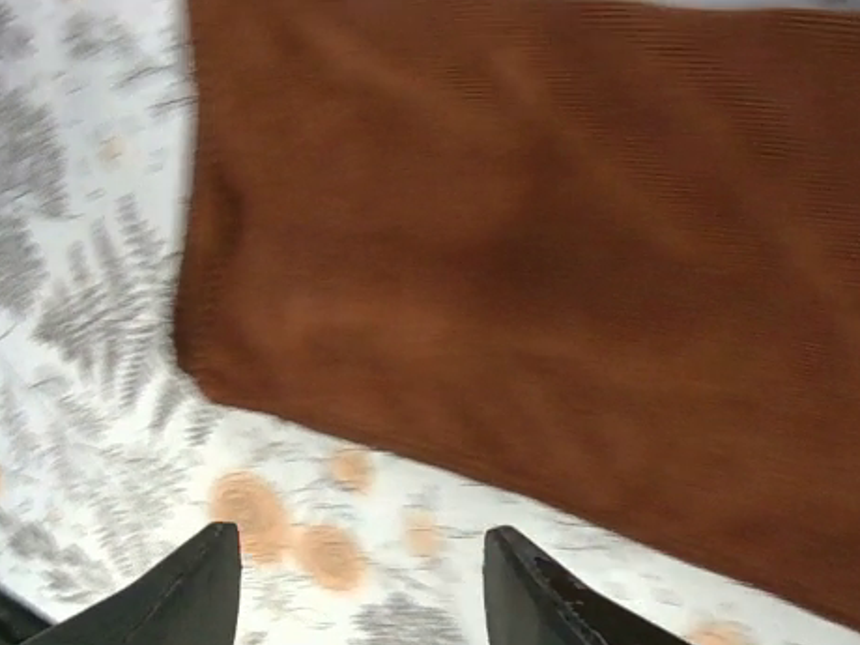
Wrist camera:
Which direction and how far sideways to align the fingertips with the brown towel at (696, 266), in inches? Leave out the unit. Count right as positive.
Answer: 3.6
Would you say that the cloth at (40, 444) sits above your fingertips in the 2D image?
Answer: yes
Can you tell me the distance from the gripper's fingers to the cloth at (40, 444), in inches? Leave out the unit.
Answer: 11.4
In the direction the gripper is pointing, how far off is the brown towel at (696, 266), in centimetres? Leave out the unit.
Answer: 10.0
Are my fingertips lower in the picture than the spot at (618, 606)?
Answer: no
